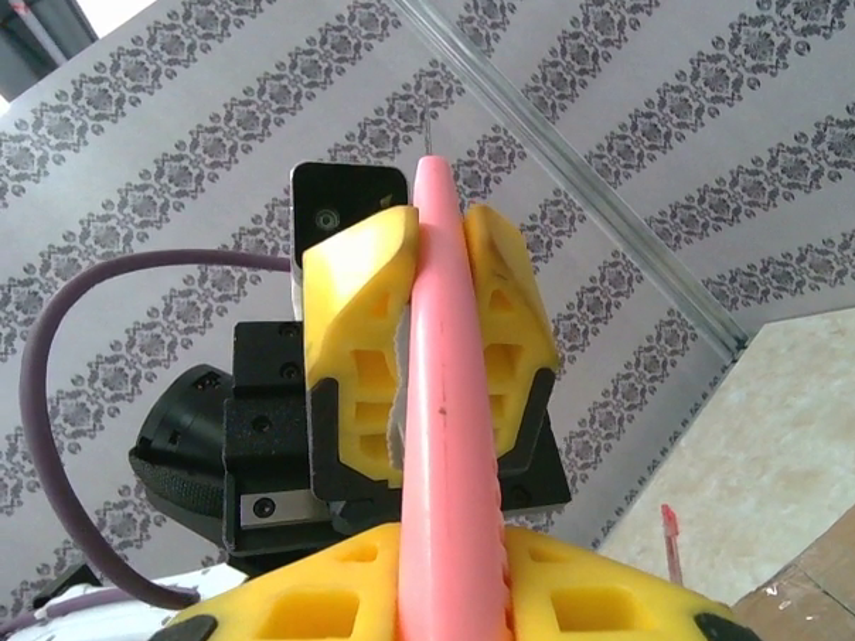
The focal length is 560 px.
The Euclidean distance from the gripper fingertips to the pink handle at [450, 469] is 2.6 centimetres.
